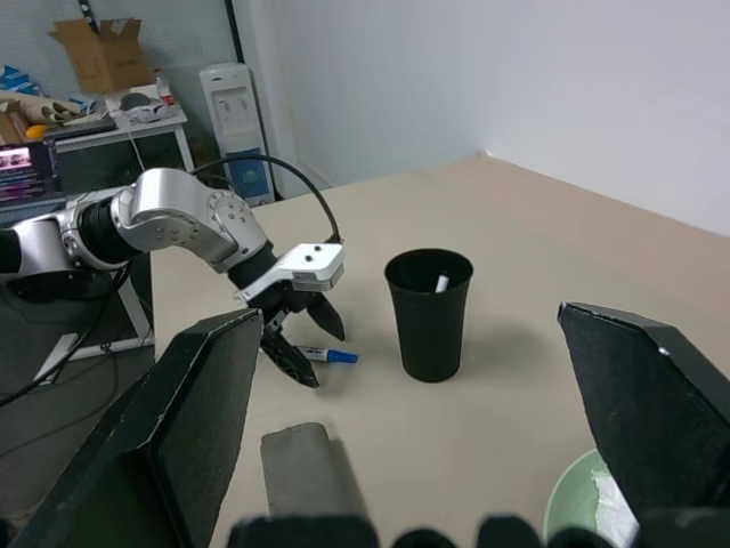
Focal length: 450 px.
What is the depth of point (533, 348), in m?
0.457
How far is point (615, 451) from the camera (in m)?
0.082
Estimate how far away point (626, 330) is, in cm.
7.8
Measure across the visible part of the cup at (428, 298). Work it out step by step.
Physical span ≈ 12.8 cm
Edge pixels: (428, 249), (428, 381)
Span in the image = 381 − 249 = 132 px
